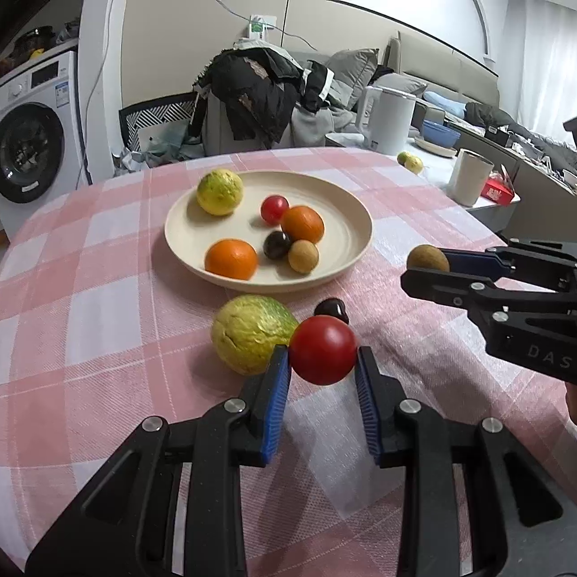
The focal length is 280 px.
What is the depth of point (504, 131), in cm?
95.1
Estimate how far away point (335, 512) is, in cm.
10.9
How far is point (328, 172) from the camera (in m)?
0.41
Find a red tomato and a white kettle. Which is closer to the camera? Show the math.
Red tomato: at (323, 345), depth ≈ 11.3 cm
White kettle: at (393, 108), depth ≈ 71.4 cm
Depths: 11.3 < 71.4
Answer: red tomato
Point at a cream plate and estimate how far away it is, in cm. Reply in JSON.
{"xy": [191, 230], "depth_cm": 25.1}
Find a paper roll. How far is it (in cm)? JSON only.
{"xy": [470, 173], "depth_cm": 56.6}
